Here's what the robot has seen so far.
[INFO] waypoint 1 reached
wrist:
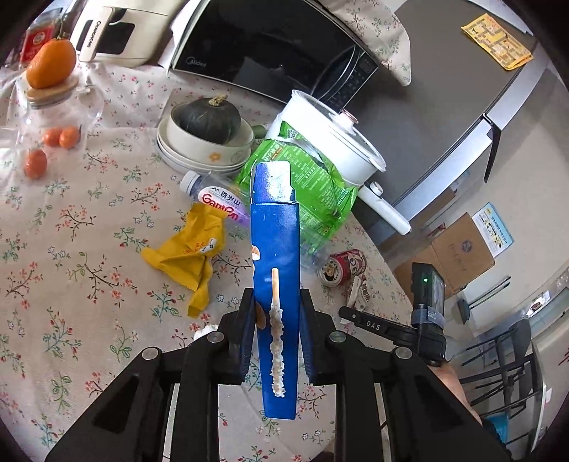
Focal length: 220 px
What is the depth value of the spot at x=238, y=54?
It's 12.0 inches away.
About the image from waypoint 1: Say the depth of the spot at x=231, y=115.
Estimated at 11.7 inches.
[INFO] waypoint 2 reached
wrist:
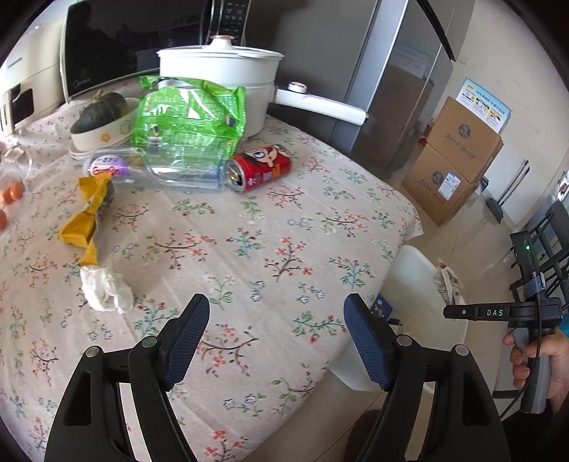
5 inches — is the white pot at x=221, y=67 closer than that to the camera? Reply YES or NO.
NO.
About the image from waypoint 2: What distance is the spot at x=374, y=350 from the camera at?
2.8 inches, roughly.
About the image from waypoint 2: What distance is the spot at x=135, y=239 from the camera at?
Somewhere near 8.4 inches.
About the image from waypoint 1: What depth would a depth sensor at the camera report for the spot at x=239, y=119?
It's about 12.5 inches away.
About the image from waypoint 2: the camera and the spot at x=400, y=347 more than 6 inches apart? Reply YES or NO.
NO.
